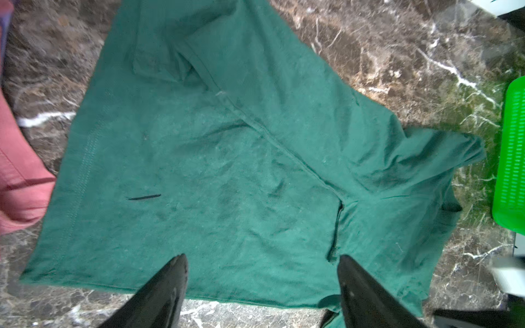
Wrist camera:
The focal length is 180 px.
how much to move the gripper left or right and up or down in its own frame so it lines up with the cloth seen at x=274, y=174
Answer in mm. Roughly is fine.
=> right by 23 / down by 44
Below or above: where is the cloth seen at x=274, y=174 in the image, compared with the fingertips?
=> above
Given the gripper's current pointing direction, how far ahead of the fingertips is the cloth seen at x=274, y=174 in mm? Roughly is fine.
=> 154
